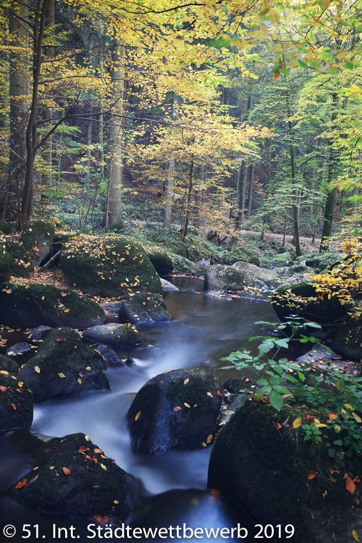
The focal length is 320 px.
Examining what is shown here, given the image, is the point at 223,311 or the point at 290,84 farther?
the point at 290,84

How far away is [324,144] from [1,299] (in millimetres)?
18116

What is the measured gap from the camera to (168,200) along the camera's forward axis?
51.4ft

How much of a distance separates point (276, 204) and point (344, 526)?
17.1 m

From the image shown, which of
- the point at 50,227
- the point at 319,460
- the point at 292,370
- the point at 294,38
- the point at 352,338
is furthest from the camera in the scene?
the point at 294,38

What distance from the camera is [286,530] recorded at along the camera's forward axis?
242 cm

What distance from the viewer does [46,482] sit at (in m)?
2.81

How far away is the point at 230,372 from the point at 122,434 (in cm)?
245

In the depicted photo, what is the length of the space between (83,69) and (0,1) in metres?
2.69

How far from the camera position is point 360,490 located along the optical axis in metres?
2.42

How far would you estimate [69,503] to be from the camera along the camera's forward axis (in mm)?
2756

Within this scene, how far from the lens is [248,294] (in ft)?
37.9

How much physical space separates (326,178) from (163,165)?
37.2 ft

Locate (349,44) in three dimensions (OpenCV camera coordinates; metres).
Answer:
(6.70, -9.02, 12.90)

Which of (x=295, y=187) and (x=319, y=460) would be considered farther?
(x=295, y=187)

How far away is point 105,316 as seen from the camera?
7824 millimetres

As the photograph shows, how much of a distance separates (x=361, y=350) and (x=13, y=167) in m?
10.9

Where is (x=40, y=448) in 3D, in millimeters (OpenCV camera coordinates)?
(-1578, 1990, 3645)

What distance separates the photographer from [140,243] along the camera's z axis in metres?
11.5

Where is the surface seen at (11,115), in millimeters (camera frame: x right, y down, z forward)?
(-5251, -4807, 10031)

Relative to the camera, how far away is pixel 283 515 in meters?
2.46

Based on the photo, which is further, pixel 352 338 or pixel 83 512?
pixel 352 338

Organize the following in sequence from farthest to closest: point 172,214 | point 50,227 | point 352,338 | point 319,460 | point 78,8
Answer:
point 172,214 → point 78,8 → point 50,227 → point 352,338 → point 319,460
